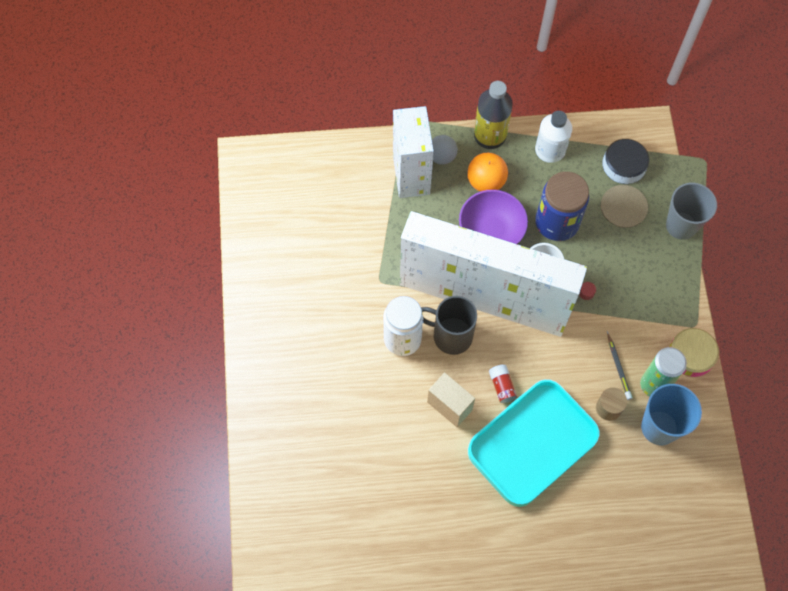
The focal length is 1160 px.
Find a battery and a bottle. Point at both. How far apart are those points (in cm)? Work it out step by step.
Battery: pixel (502, 384), depth ≈ 205.3 cm
Bottle: pixel (553, 137), depth ≈ 217.4 cm
Difference across the image ≈ 46.7 cm
Depth difference = 217.4 - 205.3 = 12.1 cm
Straight-line distance = √(difference across the image² + depth difference²) = √(46.7² + 12.1²) = 48.2 cm
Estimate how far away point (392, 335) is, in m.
2.019
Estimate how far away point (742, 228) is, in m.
3.108
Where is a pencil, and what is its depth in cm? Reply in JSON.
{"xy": [619, 368], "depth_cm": 208.9}
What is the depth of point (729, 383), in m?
2.946
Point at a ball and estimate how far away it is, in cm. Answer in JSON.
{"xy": [443, 149], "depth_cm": 220.3}
